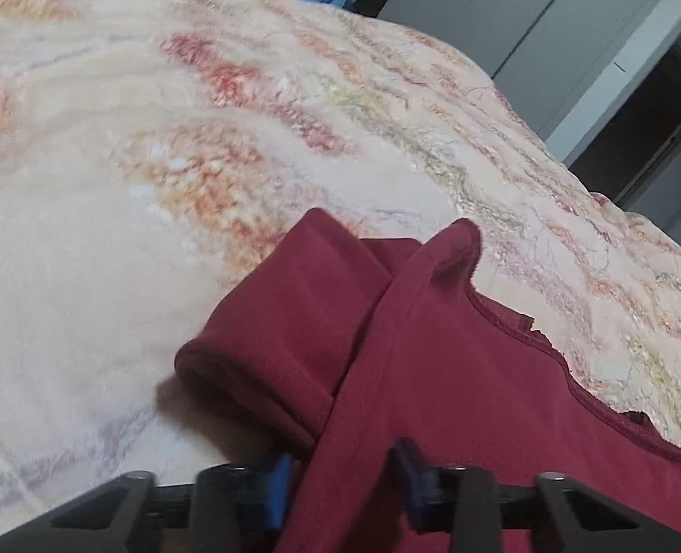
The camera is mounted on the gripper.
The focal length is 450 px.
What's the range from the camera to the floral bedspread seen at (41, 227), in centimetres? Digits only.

16.3

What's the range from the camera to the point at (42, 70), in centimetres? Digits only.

25.6

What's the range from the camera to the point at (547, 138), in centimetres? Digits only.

244.4

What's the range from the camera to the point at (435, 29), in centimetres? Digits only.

240.8

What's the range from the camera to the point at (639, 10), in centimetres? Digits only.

186.5

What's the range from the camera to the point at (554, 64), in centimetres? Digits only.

223.7

